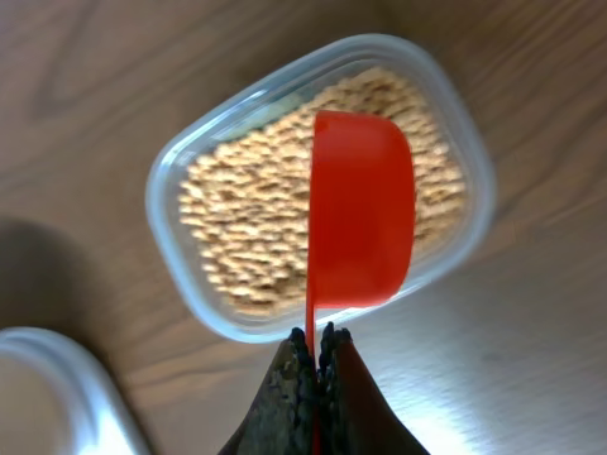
(1) What's the camera's distance to the spot at pixel x=560, y=29? Report lengths in cm. Just the number.
Solution: 22.5
(2) Is the spot at pixel x=435, y=36 more distant from the camera than 60 cm? (Y/N)
Solution: N
(3) Quick one: depth of the spot at pixel x=285, y=244? Report lengths in cm. Just the number.
Solution: 22.6
